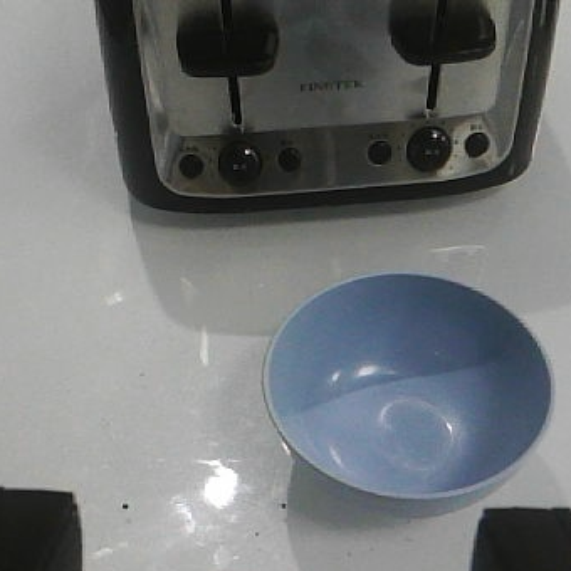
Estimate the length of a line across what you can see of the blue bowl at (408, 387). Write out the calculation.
Real size ≈ 13.2 cm
Edges: (272, 342), (541, 432)
Apparent size = sqrt((541 - 272)^2 + (432 - 342)^2) = 284 px
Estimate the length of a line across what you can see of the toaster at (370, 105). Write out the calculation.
Real size ≈ 25.3 cm
Edges: (111, 105), (539, 105)
Apparent size = 539 - 111 = 428 px
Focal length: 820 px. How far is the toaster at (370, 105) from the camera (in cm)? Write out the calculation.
Depth = focal length * real size / apparent size = 820 * 25.3 / 428 = 48.5 cm
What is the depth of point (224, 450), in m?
0.430
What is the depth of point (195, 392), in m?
0.456
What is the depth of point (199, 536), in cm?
39.9
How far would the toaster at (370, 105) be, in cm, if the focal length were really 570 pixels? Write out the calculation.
Depth = focal length * real size / apparent size = 570 * 25.3 / 428 = 33.7 cm
